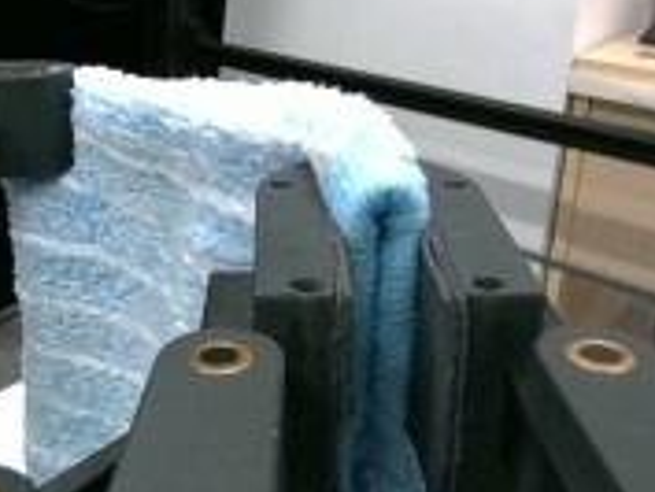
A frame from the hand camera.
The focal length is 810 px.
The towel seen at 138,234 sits 17 cm from the camera.
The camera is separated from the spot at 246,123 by 13 cm.
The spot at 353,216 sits 9 cm from the camera.
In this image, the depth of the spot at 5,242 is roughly 179 cm.
